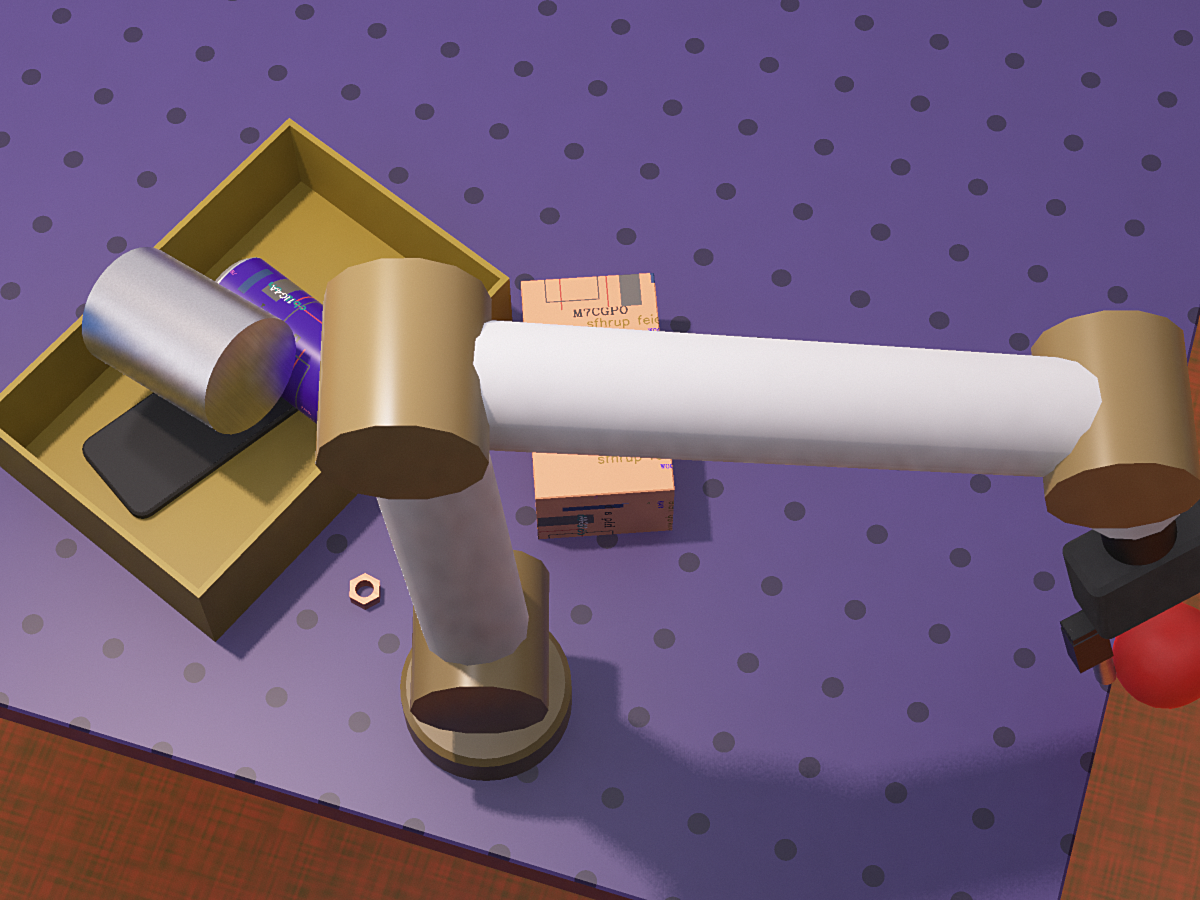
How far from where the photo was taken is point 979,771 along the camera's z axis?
160.6cm

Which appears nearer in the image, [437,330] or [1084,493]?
[437,330]

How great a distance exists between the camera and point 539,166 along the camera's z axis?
1807 mm

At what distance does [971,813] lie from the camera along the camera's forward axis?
5.228 ft

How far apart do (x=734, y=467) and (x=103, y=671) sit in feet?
1.44

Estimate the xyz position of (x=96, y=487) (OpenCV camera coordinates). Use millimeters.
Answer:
(-339, 25, 1692)

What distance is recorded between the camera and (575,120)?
182.4cm

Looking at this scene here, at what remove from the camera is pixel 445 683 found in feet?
4.86

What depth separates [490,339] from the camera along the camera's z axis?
3.983ft

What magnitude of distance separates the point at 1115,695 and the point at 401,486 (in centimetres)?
123.0

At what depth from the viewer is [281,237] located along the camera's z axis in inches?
69.99

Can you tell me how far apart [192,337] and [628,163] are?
379mm

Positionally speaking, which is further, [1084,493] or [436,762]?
[436,762]

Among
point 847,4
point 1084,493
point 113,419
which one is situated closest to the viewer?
point 1084,493

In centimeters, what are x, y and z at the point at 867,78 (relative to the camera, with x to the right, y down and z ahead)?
(19.6, -27.2, 184.0)

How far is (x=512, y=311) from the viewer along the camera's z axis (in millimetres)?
1754

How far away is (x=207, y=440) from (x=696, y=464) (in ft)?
1.08

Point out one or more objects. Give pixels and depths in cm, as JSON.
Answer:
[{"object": "mug", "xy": [189, 339], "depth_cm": 158.7}]
